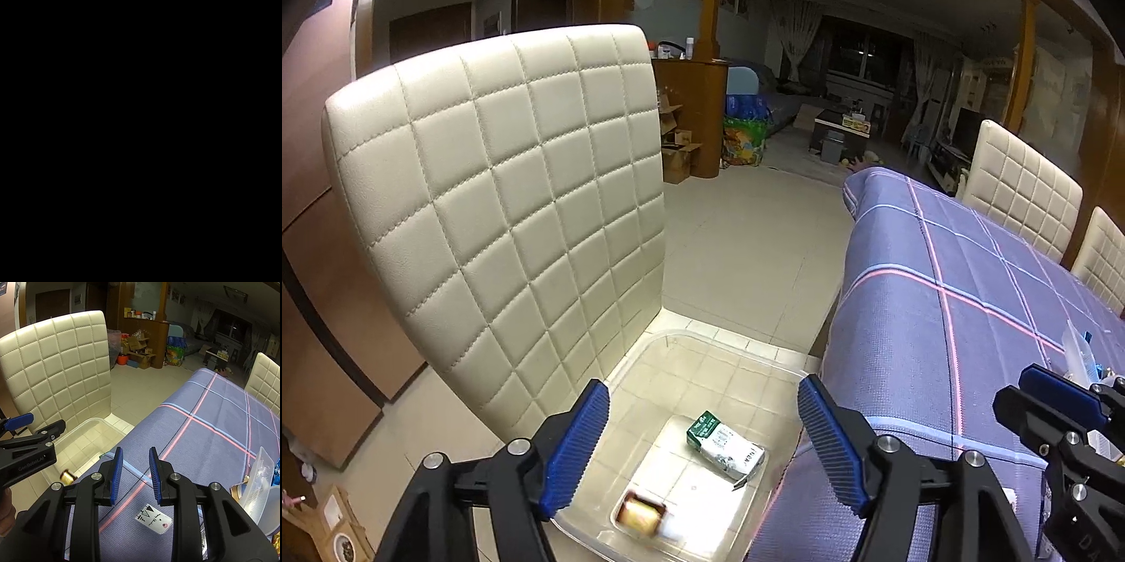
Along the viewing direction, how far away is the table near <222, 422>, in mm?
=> Around 270 millimetres.
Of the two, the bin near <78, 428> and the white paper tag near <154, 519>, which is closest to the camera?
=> The white paper tag.
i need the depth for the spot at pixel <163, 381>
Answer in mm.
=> Around 1944 millimetres.
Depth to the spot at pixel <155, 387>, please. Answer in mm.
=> Around 1789 millimetres.
